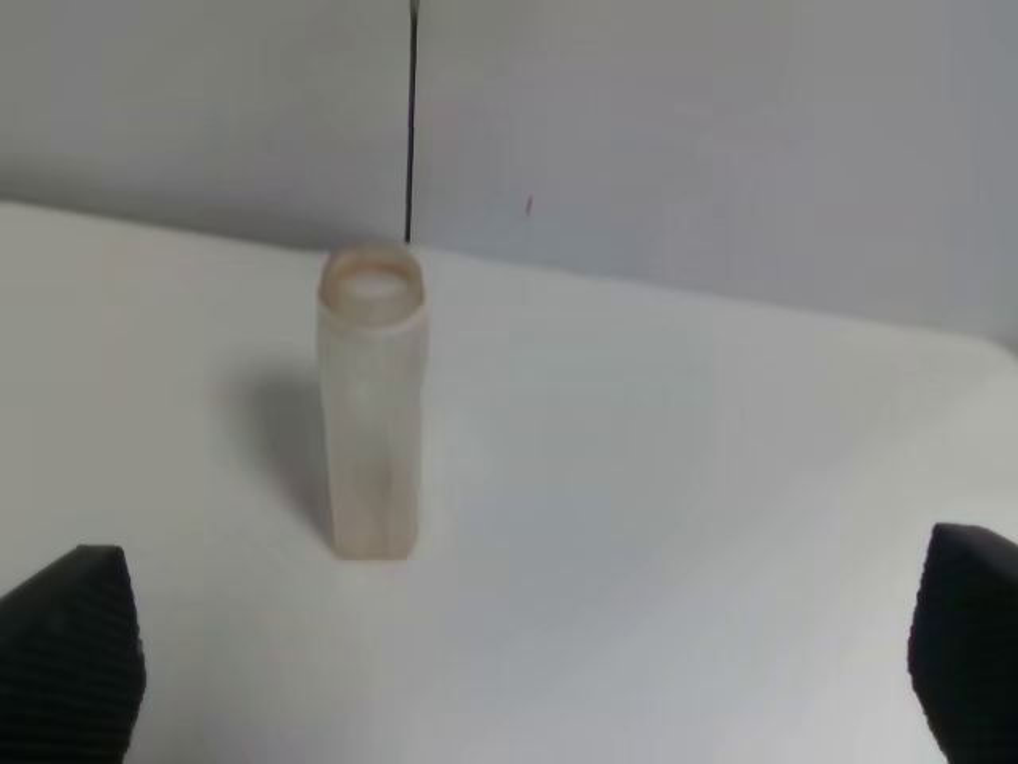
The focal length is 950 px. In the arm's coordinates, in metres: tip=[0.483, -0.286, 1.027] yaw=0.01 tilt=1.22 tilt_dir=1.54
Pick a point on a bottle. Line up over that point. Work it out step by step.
Bottle: at (374, 400)
Where the gripper would land: below the picture
Offset right in the picture ~ -0.040 m
Offset up in the picture ~ 0.196 m
Picture right, in the arm's axes = (cos(yaw), sin(yaw)) = (cos(0.01), sin(0.01)) = (1.000, 0.010)
Picture up, in the arm's axes = (-sin(yaw), cos(yaw)) = (-0.010, 1.000)
Move = offset right * picture right + offset up * picture up = -0.040 * (1.000, 0.010) + 0.196 * (-0.010, 1.000) = (-0.042, 0.196) m
New position = tip + move = (0.483, -0.286) + (-0.042, 0.196) = (0.441, -0.090) m
Length of the move = sqrt((-0.042)**2 + 0.196**2) = 0.200 m
Already lined up (within 0.02 m)? 0.200 >= 0.02, so no
